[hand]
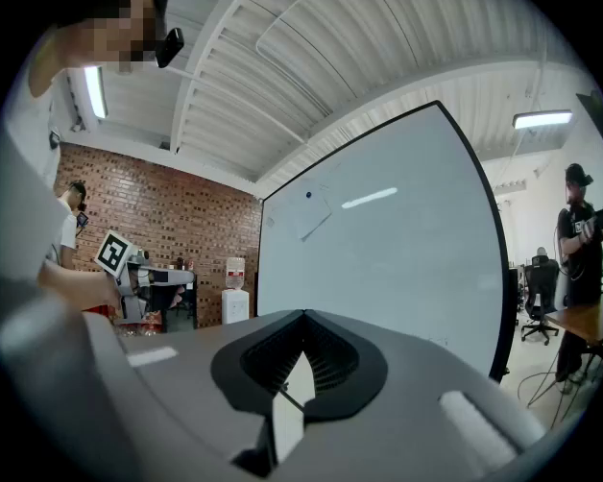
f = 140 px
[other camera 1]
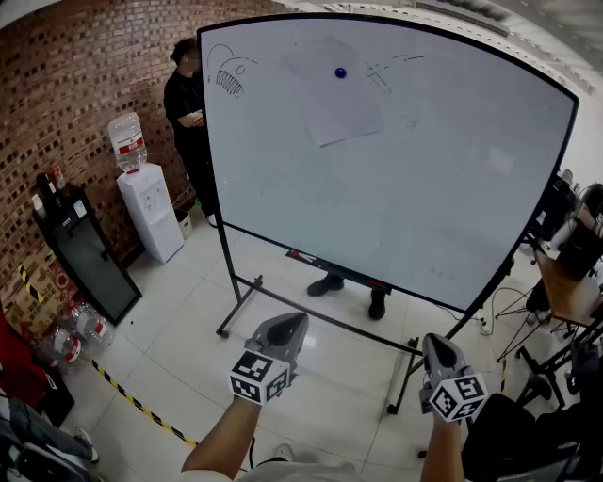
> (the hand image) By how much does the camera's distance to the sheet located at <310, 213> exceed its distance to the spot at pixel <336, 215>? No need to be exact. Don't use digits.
Eleven centimetres.
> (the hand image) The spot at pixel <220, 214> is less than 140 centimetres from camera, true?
No.
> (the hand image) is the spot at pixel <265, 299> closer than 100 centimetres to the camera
Yes.
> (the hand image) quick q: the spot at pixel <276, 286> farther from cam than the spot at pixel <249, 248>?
No.
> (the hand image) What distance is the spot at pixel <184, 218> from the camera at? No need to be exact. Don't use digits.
One hundred sixty-two centimetres.
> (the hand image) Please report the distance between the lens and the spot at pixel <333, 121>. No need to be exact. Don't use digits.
One hundred twenty-five centimetres.
